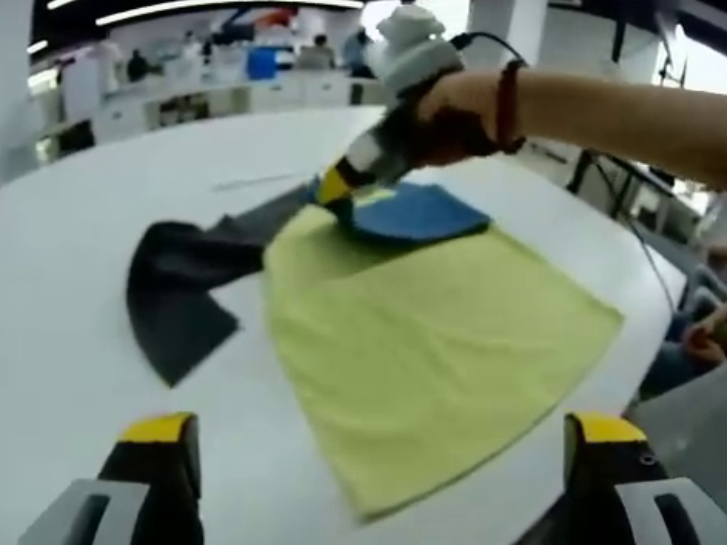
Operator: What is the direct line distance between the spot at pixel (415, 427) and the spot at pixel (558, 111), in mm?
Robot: About 243 millimeters.
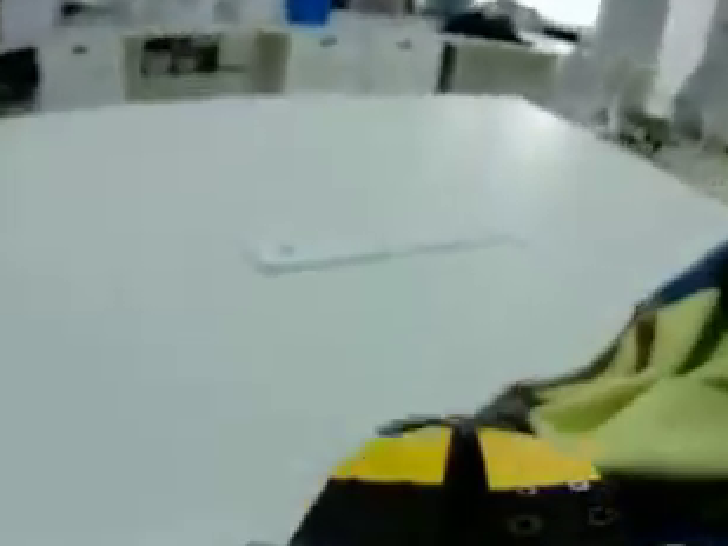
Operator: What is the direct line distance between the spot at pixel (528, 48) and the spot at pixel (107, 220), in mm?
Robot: About 2581 millimeters.
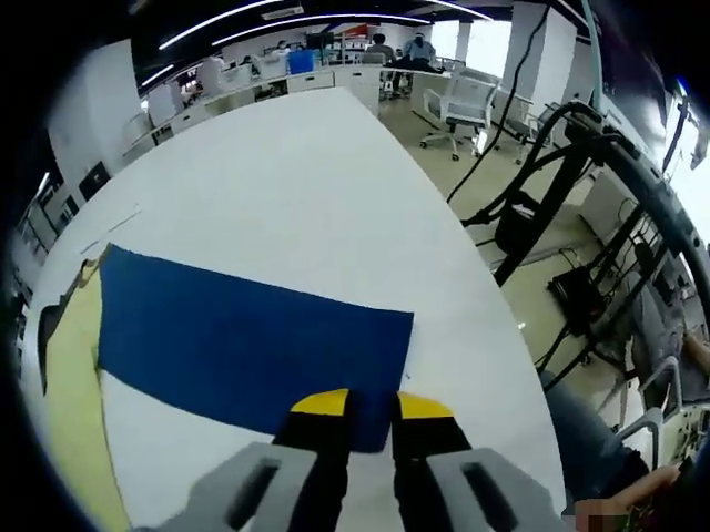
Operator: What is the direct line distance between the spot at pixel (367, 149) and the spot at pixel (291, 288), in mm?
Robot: About 219 millimeters.
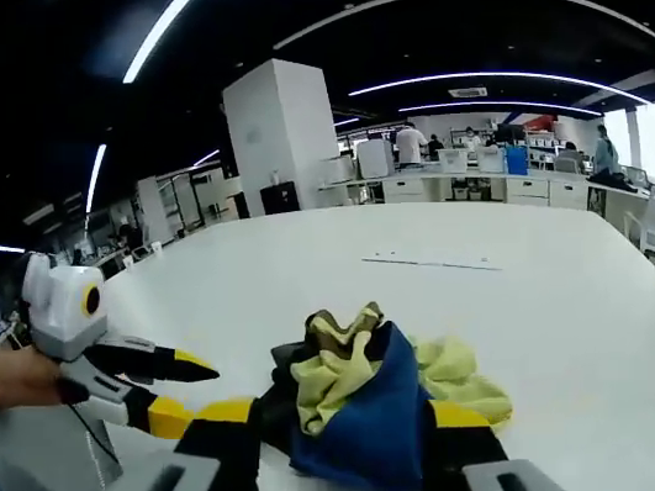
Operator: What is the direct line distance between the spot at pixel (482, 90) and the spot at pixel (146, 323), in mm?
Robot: About 6689 millimeters.
